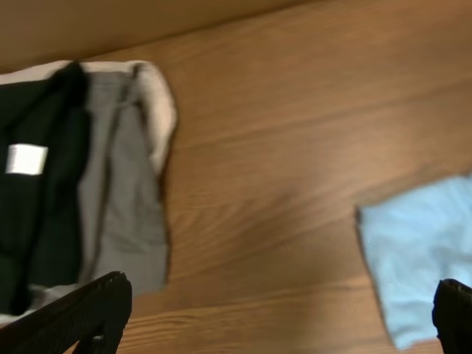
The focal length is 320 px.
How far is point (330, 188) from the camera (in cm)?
41.1
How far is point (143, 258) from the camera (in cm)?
37.3
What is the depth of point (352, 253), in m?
0.399
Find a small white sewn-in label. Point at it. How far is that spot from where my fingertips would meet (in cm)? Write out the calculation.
Where the fingertips would meet: pixel (281, 290), depth ≈ 9.5 cm
Small white sewn-in label: pixel (26, 155), depth ≈ 29.0 cm
Forward = object depth − fingertip depth = 29.0 − 9.5 = 19.5 cm
Right of the fingertips ≈ -23.7 cm
Down from the fingertips ≈ -5.4 cm
Distance = √(forward² + right² + down²) = √(19.5² + (-23.7)² + (-5.4)²) = 31.2 cm
